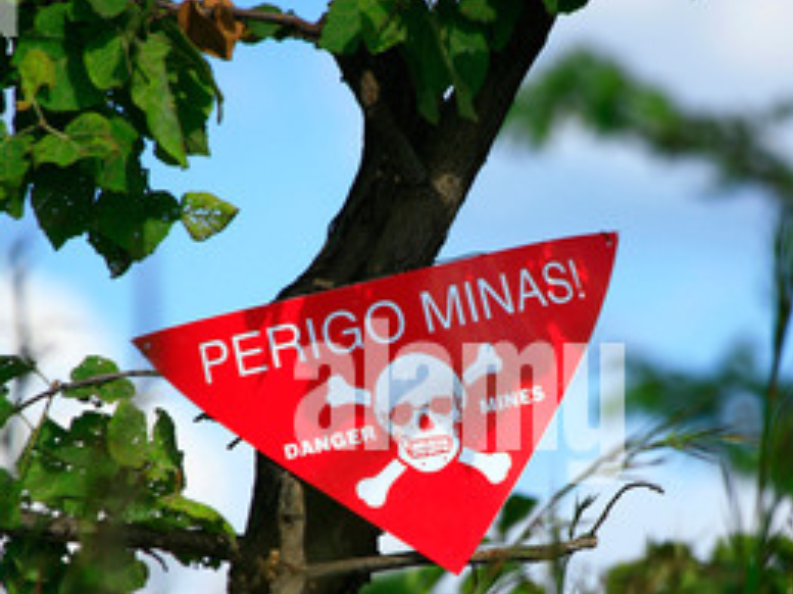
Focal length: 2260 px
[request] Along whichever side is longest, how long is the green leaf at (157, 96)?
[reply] 9 centimetres.
